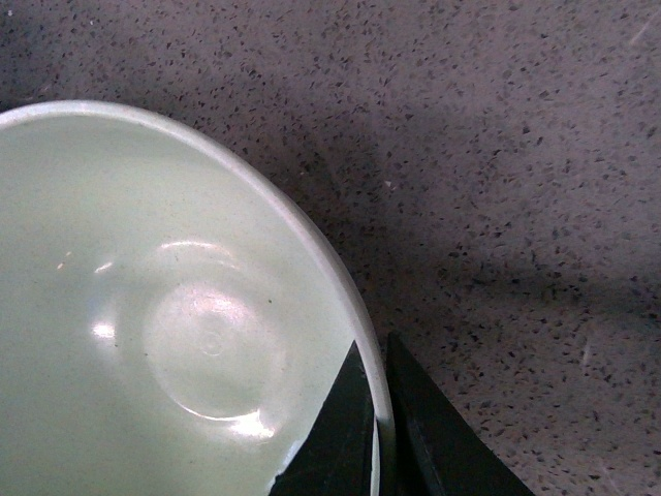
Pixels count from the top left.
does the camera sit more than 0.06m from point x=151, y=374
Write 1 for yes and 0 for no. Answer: 1
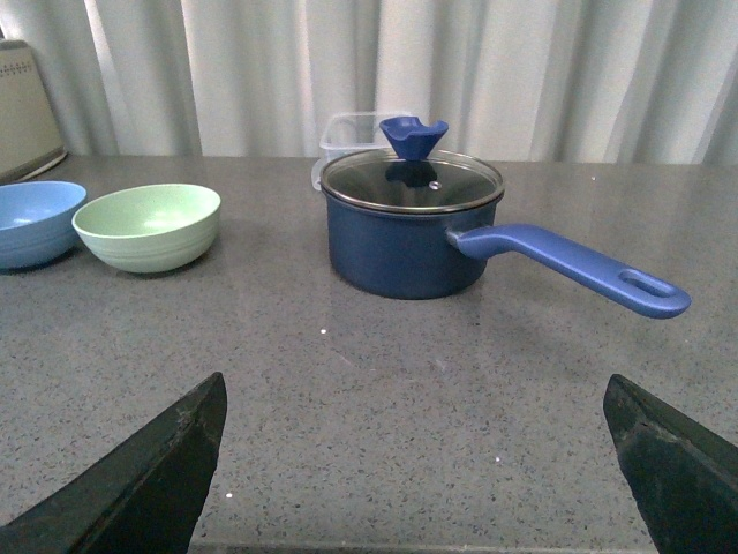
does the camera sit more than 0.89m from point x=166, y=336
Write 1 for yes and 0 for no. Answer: 0
